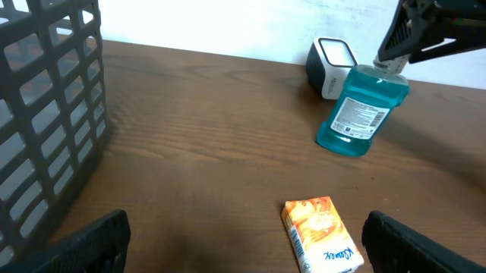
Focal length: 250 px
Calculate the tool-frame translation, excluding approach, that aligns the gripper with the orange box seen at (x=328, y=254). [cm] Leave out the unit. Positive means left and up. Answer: (-8.0, -12.9)
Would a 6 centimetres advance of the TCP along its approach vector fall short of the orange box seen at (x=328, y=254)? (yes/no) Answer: yes
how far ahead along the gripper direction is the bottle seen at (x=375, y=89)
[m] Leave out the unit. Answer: 0.215
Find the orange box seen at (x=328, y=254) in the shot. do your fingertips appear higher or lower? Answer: higher
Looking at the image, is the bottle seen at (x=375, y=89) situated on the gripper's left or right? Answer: right
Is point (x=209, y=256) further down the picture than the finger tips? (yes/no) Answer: yes
